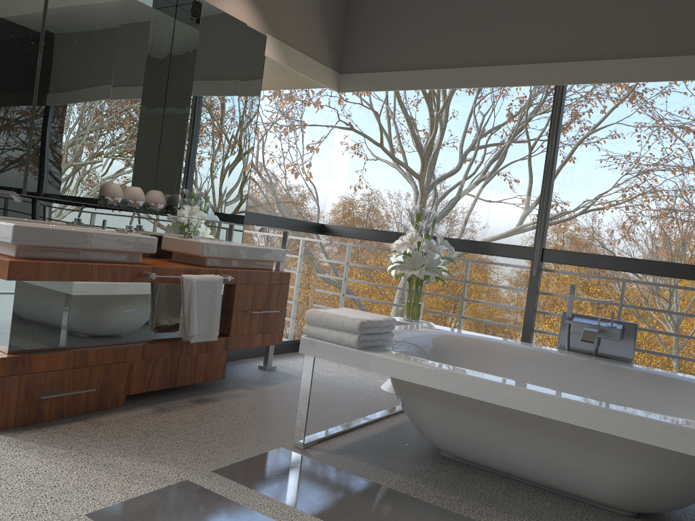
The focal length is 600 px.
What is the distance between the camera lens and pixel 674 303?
30.9 meters

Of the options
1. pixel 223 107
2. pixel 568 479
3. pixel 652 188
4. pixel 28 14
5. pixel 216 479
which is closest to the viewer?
pixel 216 479

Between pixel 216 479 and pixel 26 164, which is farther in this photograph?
pixel 26 164

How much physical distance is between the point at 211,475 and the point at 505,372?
1.76 meters

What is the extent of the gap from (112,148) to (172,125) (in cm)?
41

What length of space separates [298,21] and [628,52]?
7.52 feet

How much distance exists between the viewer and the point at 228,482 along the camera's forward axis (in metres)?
2.26

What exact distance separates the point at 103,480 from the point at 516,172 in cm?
504

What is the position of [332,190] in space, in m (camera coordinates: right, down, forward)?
(-0.20, -0.82, 7.79)

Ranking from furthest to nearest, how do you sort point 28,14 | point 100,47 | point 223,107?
point 223,107
point 100,47
point 28,14

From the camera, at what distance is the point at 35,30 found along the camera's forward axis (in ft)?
9.44

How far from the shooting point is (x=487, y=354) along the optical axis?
135 inches

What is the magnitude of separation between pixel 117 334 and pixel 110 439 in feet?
1.93

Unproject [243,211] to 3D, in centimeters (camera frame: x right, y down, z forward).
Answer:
(-73, -30, 422)

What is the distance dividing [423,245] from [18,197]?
231cm

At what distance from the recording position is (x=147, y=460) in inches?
93.3

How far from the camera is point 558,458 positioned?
240 cm

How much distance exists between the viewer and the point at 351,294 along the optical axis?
18.1 metres

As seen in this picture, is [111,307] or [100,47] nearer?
[111,307]

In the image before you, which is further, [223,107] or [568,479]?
[223,107]

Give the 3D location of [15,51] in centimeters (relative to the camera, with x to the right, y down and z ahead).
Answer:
(-155, -95, 282)

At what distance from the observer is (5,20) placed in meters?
2.76

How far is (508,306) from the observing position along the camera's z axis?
7686 mm
